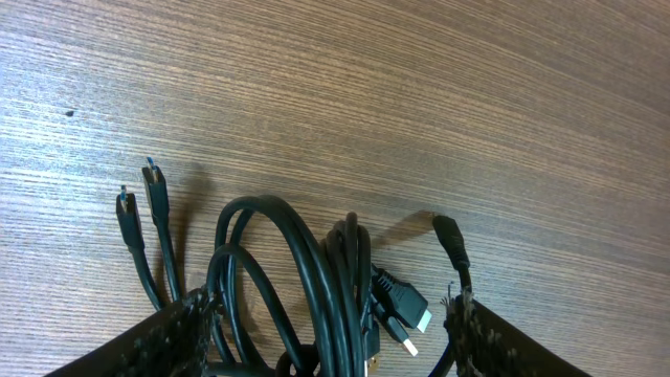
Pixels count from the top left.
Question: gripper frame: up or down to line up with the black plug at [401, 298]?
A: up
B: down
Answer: B: down

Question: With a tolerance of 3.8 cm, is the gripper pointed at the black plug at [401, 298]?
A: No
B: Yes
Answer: A: No

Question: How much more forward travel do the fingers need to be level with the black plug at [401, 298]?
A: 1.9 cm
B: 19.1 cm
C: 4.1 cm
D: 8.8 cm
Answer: D: 8.8 cm

